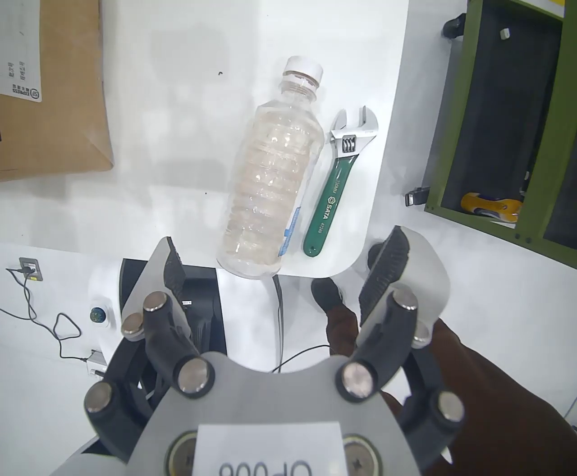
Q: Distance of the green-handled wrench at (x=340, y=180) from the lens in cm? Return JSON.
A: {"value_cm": 21.5}
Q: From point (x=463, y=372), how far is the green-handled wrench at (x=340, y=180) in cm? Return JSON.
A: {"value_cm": 48.2}
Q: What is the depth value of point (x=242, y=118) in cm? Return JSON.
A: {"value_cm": 21.3}
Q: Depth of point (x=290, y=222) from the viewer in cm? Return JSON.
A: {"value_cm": 19.3}
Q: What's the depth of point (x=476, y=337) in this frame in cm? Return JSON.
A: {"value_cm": 99.7}
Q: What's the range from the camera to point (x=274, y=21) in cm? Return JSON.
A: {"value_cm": 18.5}
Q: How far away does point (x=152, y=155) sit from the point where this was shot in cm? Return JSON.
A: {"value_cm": 22.8}
